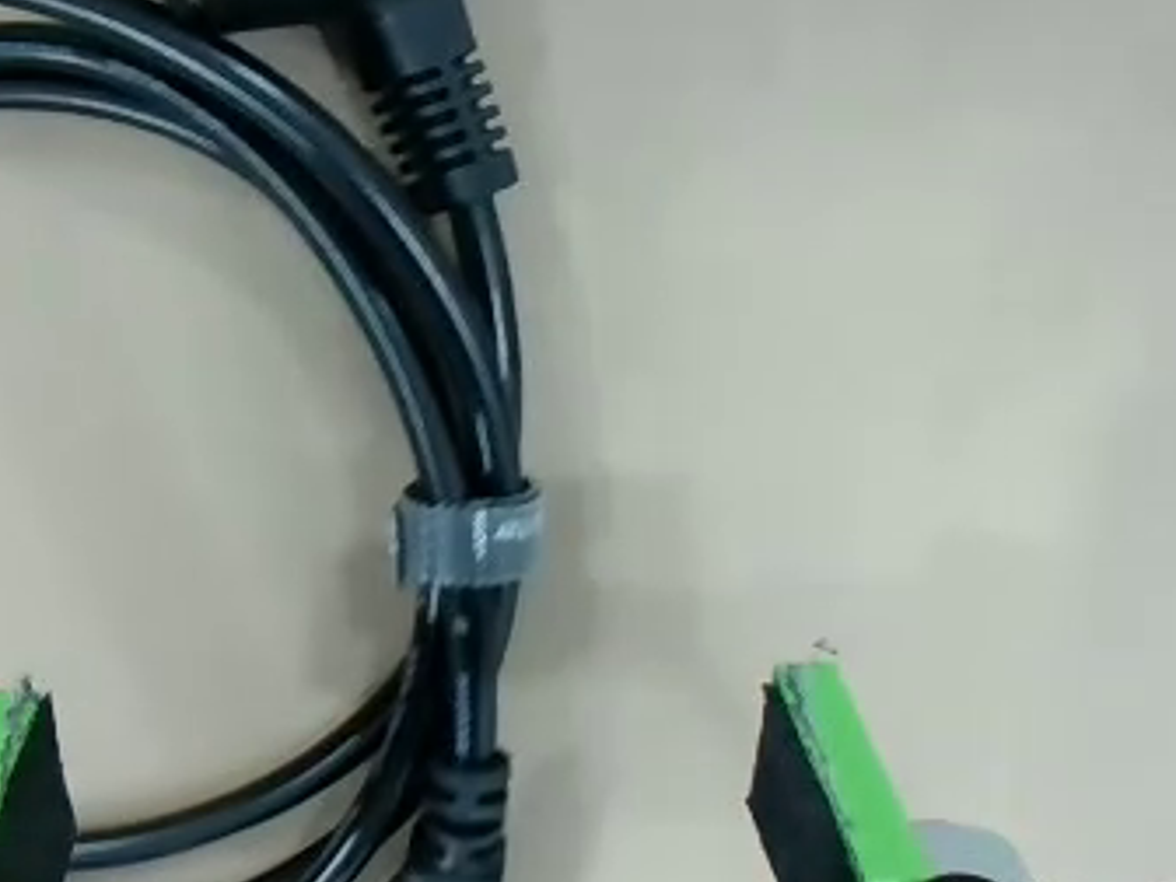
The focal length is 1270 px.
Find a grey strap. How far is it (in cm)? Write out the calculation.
Position in the image: (474, 544)
Edges: (393, 544), (539, 535)
Size in pixels = √((539 - 393)² + (544 - 535)²) = 146 px
Actual size ≈ 1.9 cm
Distance = focal length · actual size / size in pixels = 1270 · 1.9 / 146 = 16.5 cm
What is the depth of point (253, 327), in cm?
18.0
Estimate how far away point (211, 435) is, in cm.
18.2
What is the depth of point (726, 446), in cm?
18.1
